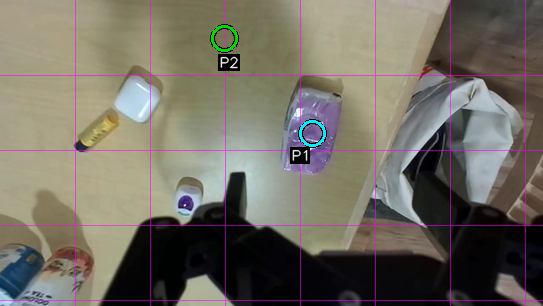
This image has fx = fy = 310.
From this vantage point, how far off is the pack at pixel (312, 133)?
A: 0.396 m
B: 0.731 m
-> A
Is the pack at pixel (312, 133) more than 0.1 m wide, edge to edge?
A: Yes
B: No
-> B
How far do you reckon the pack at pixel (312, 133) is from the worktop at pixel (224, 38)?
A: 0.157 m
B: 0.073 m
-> A
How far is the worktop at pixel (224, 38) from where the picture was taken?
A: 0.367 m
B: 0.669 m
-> A
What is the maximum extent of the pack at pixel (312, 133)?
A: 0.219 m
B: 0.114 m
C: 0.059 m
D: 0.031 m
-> B
